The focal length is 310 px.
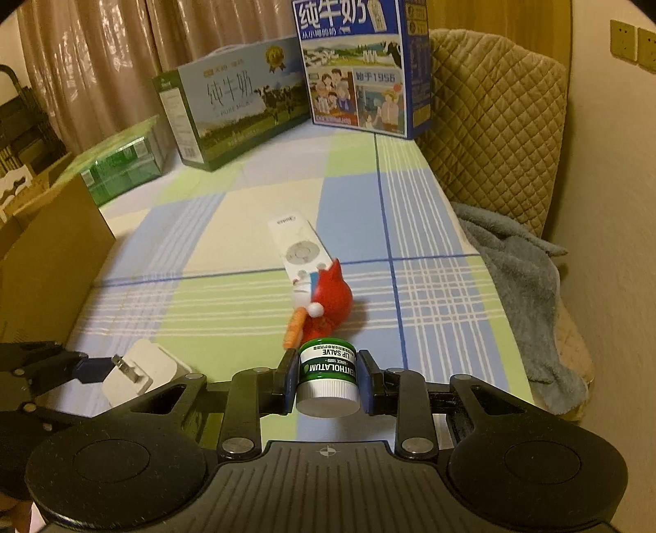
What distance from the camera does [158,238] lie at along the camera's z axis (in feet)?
1.218

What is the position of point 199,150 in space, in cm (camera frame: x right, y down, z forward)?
(-22.3, -23.0, 46.3)

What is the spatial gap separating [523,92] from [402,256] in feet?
1.737

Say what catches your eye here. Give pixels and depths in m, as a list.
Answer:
- lip salve jar [326,379]: 0.120 m

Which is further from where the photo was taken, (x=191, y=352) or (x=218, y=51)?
(x=218, y=51)

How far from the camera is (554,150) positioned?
20.14 inches

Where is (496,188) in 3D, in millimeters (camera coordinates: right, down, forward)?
(387, -217, 606)

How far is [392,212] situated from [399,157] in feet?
0.486

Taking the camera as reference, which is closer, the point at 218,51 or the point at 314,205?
the point at 314,205

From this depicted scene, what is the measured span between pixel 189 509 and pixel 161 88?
593mm

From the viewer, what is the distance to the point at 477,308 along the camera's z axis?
9.04 inches

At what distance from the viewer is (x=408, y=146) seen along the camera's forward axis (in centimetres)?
44.9

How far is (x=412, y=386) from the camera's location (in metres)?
0.085

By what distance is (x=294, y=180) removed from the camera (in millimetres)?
416

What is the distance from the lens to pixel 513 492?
38 millimetres

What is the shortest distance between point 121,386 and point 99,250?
11.57 inches

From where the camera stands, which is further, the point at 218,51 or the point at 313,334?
the point at 218,51

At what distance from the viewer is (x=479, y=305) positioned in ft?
0.761
